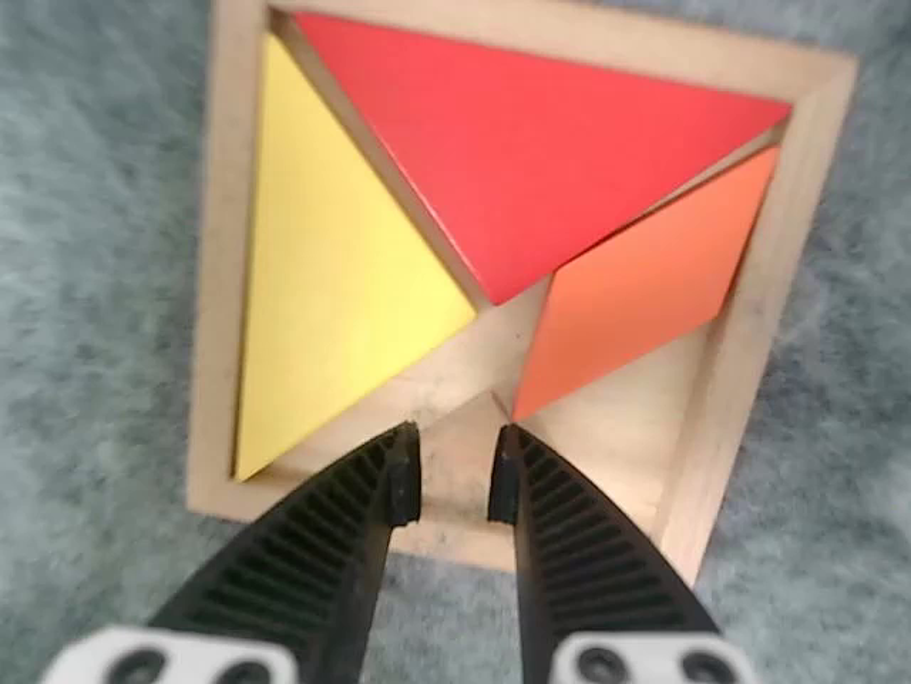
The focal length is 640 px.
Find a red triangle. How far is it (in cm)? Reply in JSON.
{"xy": [527, 143], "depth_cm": 12.6}
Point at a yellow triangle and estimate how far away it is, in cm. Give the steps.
Pixel: (329, 285)
Endpoints: (247, 256), (445, 270)
Apparent size = sqrt((445 - 247)^2 + (270 - 256)^2) = 198 px
Real size ≈ 4.2 cm
Distance from the camera = focal length * real size / apparent size = 640 * 4.2 / 198 = 13.6 cm
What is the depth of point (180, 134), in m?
0.14
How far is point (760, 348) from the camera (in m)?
0.14
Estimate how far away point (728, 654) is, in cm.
7.5
